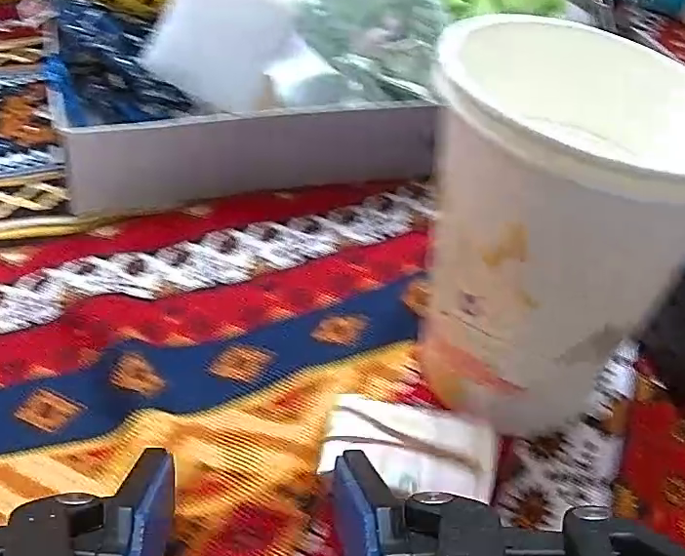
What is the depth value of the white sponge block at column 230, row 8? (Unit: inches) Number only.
10.0

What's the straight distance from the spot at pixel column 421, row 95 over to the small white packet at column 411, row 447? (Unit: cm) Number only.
14.2

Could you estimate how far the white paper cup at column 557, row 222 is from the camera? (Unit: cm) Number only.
14.7

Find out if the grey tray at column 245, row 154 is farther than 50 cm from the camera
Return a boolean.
false

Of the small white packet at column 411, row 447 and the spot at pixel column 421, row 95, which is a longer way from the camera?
spot at pixel column 421, row 95

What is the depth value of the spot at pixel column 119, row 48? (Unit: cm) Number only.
27.0

